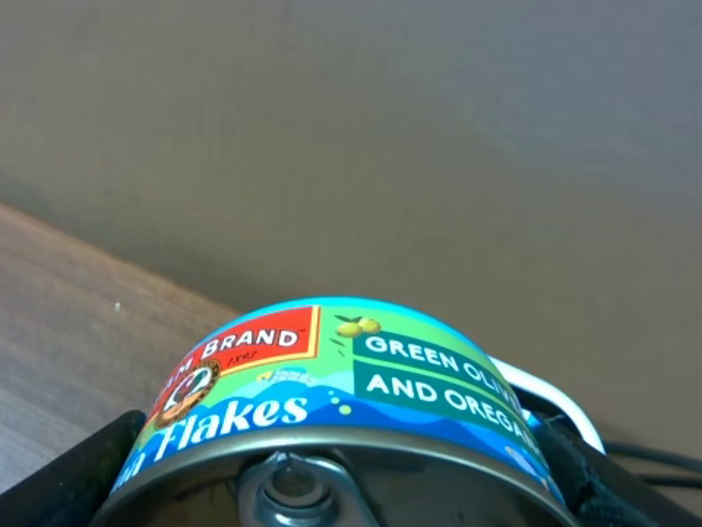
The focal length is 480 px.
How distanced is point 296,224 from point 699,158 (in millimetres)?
172

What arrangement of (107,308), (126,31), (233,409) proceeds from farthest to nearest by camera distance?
(107,308) → (126,31) → (233,409)

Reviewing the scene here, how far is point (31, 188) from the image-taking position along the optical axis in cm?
30.4

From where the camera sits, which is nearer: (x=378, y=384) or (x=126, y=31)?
(x=378, y=384)

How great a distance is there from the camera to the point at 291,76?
206 millimetres

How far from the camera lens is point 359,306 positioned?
0.082 metres

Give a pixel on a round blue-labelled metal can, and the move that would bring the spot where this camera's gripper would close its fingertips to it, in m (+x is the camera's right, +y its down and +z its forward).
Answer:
(359,372), offset (0.004, -0.019, -0.027)

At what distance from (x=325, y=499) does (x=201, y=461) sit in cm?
1.8

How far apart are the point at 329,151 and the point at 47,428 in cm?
17.2

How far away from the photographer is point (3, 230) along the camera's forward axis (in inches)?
11.26

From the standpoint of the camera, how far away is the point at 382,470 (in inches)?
2.47

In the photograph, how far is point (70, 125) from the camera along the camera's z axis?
0.265m

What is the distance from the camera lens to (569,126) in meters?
0.180

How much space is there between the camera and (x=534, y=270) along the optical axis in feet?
0.704

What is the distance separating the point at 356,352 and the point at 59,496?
0.045 meters

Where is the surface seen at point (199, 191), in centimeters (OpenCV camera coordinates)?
(-8.3, -4.0, 25.7)

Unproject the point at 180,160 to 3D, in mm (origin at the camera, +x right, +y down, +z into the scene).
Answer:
(-91, -55, 251)

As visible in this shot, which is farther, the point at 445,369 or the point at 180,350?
the point at 180,350
